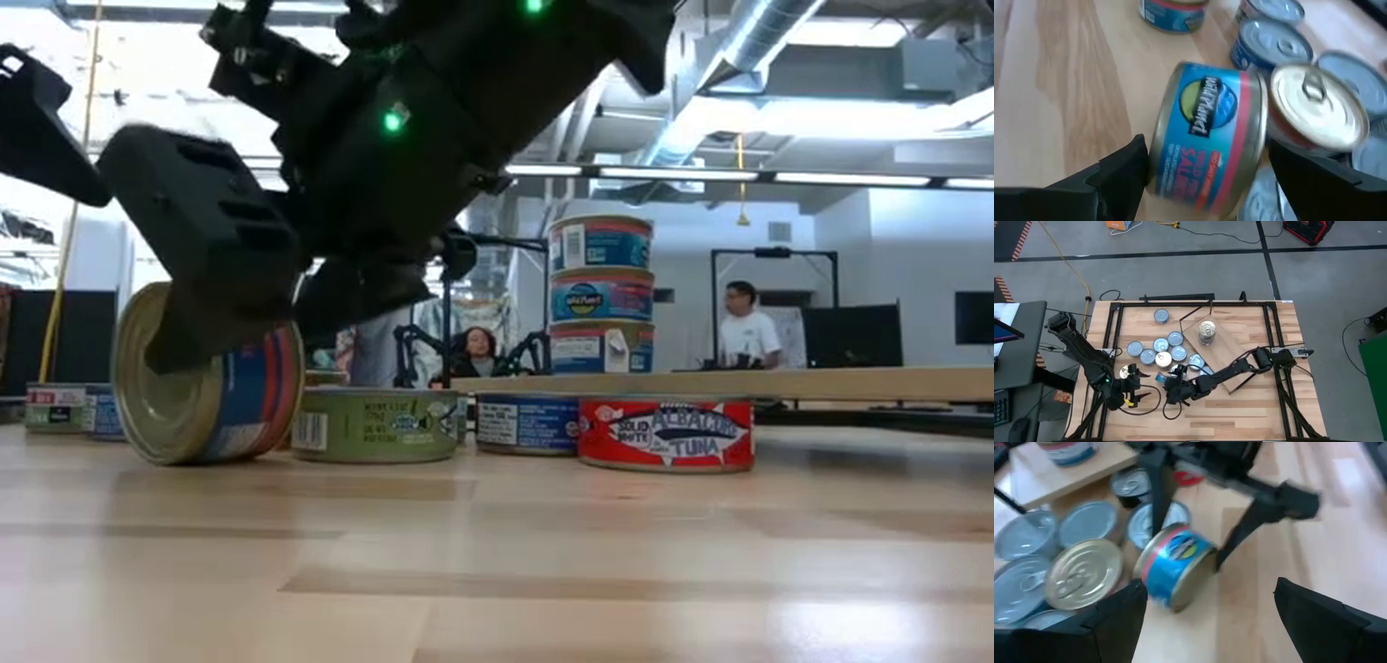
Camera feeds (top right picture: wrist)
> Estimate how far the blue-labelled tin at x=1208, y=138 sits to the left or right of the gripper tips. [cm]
Left by 0.4 centimeters
